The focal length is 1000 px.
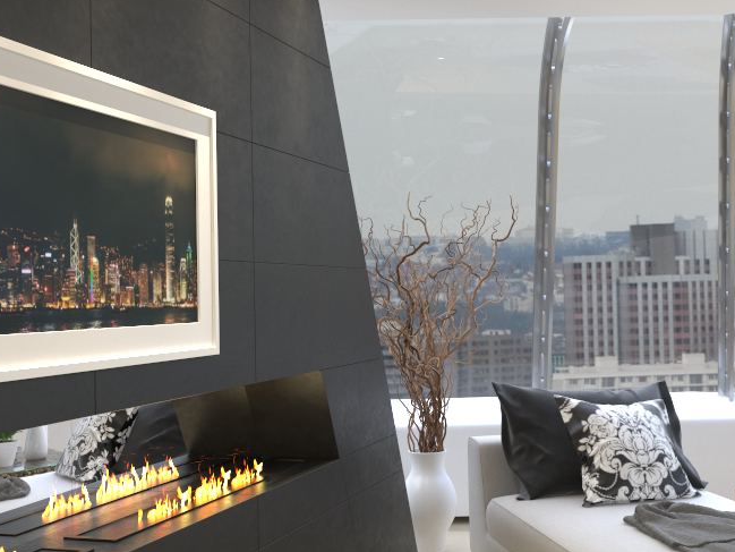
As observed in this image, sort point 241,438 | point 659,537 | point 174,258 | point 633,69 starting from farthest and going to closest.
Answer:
1. point 633,69
2. point 241,438
3. point 659,537
4. point 174,258

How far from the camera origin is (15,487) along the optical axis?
9.83 ft

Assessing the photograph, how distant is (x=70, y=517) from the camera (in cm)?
324

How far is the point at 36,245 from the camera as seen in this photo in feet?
8.26

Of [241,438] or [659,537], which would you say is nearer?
[659,537]

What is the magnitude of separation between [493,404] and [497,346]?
0.40 metres

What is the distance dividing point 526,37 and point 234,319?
3.39 metres

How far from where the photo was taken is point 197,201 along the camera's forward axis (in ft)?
10.7

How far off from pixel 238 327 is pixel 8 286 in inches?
46.9

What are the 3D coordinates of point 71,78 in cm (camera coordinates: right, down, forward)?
(-77, -51, 265)

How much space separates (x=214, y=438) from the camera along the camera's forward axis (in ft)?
13.5

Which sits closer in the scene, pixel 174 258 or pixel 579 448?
pixel 174 258

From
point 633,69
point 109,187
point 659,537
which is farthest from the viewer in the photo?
point 633,69

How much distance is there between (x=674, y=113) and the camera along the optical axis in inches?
251

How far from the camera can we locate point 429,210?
6559mm

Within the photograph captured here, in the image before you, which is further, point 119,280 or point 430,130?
point 430,130

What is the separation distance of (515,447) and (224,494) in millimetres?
1961

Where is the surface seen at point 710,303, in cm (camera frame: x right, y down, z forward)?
(233, 19, 672)

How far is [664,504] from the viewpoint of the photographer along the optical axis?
4.36 meters

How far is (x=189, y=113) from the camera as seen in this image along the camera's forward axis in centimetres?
322

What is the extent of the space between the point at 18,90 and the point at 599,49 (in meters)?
4.46

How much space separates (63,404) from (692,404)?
16.3ft

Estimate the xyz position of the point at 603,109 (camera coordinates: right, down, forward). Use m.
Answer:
(1.51, -1.07, 6.37)
